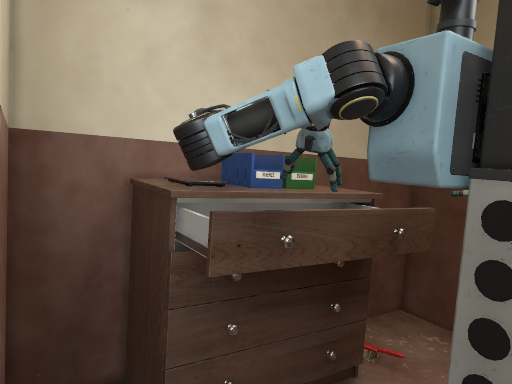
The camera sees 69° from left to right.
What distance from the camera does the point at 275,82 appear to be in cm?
173.3

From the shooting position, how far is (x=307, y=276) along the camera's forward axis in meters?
1.372

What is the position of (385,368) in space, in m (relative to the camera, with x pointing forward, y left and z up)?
(1.706, -0.588, -0.802)

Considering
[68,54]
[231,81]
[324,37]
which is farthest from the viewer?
[324,37]

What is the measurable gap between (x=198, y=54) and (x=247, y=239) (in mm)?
928

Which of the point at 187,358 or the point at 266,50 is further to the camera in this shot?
the point at 266,50

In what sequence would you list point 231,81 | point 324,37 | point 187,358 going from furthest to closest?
point 324,37 → point 231,81 → point 187,358

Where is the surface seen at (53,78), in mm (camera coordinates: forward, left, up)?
(1256, 677, 380)

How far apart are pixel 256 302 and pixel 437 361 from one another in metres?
1.116

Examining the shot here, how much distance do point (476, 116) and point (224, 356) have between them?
1007mm

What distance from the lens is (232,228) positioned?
889 mm

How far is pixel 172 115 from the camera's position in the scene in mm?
1488

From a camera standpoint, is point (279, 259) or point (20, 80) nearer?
point (279, 259)

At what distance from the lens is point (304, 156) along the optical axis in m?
1.872

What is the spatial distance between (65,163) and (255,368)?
37.96 inches

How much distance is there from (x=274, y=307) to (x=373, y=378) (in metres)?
0.675

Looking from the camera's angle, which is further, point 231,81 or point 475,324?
point 231,81

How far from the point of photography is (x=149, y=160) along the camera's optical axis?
1458 mm

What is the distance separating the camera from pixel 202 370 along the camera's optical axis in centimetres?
117.5

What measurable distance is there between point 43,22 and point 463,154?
1.299 metres

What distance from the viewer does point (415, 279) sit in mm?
2349

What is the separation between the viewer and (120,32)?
1.353 m

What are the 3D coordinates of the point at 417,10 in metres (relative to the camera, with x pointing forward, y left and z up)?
(2.217, -0.954, 1.072)
